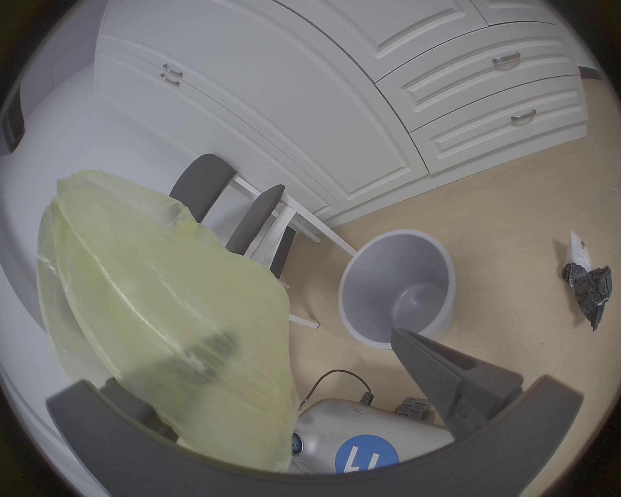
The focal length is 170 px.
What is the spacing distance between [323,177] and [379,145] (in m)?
0.257

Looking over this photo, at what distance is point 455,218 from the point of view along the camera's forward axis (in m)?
0.435

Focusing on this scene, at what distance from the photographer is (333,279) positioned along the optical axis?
29.32 inches

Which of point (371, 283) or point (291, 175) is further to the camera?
point (291, 175)

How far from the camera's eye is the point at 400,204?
0.659 metres

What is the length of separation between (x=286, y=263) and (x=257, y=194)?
0.556 meters

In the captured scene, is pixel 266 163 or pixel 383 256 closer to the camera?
pixel 383 256

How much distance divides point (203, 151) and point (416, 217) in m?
0.980

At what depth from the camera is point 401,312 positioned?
1.448 ft

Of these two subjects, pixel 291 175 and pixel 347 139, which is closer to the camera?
pixel 347 139

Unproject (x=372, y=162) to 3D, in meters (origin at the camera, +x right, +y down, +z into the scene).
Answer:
(0.225, -0.314, 0.544)

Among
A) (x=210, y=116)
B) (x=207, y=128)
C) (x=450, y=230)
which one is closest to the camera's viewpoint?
(x=450, y=230)

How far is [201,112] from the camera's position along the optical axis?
0.470 metres

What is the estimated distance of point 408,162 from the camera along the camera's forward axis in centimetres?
49.4

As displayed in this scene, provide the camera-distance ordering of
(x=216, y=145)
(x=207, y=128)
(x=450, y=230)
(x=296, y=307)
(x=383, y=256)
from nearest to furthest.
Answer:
(x=383, y=256) < (x=450, y=230) < (x=207, y=128) < (x=216, y=145) < (x=296, y=307)

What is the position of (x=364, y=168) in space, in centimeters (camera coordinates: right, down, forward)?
(20.4, -30.4, 57.1)

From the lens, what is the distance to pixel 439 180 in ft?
1.661

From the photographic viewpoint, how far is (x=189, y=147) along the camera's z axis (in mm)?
632

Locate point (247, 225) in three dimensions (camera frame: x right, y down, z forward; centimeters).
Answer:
(-19.7, -7.7, 50.4)

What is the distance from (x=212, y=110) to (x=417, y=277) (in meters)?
0.899

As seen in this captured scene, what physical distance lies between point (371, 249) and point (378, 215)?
431 millimetres

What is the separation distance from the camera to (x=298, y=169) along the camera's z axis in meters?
0.652

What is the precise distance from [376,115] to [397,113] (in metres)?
0.061
